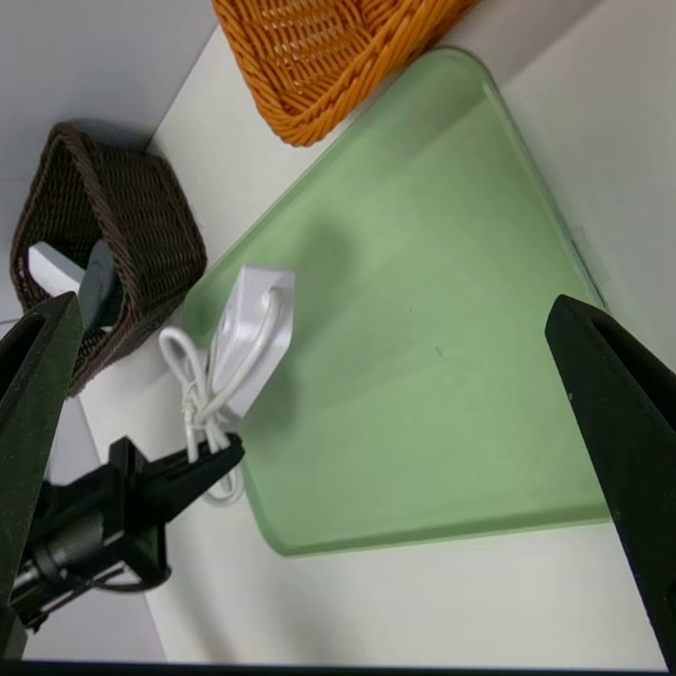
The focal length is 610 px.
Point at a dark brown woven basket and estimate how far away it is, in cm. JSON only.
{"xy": [106, 193], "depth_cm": 51.5}
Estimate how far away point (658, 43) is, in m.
0.259
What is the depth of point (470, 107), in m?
0.330
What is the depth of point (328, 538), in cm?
51.1
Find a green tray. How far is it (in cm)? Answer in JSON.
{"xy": [410, 435], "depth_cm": 41.3}
